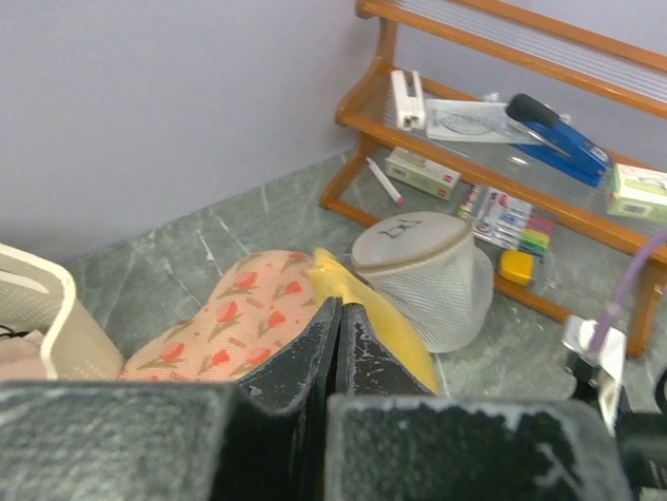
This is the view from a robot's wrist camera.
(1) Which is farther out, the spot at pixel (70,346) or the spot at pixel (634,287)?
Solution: The spot at pixel (634,287).
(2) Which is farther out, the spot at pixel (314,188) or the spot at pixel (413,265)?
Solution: The spot at pixel (314,188).
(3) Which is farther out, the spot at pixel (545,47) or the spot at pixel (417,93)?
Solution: The spot at pixel (417,93).
